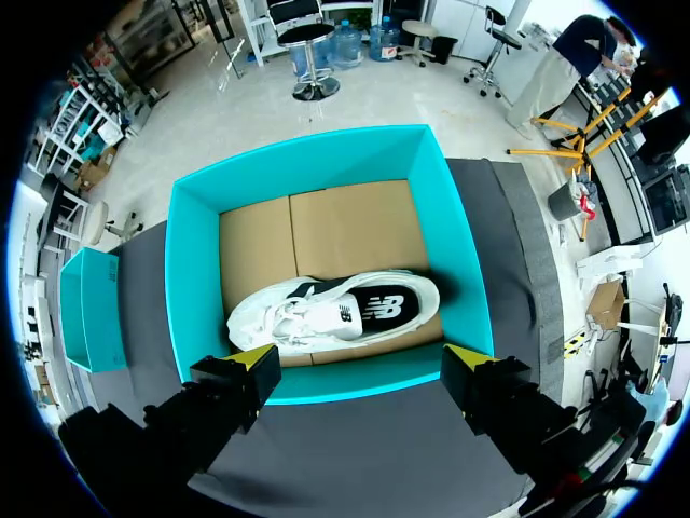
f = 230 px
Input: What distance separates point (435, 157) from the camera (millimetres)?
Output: It's about 251 mm away.
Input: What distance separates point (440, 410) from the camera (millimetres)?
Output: It's about 319 mm away.
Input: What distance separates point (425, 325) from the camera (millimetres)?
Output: It's about 336 mm away.
